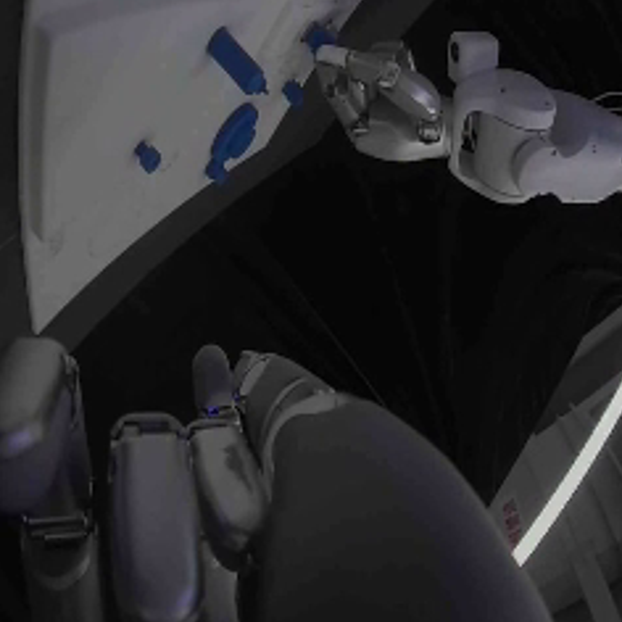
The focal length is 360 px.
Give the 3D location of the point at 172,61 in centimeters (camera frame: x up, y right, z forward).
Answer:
(11.8, -7.5, 18.5)

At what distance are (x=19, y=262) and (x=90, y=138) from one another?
8.6 centimetres

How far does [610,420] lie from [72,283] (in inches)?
82.65

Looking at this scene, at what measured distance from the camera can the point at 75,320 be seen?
31.7 centimetres

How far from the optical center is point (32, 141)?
0.134m

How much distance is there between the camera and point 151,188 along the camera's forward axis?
29.2 centimetres

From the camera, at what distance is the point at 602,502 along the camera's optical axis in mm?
1654

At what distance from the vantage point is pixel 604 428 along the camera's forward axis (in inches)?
55.63

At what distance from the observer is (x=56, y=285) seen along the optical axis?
238mm

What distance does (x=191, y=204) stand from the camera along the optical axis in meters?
0.429

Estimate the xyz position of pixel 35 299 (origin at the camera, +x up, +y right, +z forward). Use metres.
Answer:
(0.019, -0.196, 0.216)

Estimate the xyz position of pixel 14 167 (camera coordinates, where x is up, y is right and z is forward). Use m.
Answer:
(0.070, -0.148, 0.146)

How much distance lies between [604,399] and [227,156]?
2.499m

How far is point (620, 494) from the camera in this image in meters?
1.605

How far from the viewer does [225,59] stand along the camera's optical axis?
20.0cm

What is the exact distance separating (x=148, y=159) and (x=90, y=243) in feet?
0.255

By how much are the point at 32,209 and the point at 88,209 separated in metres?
0.048
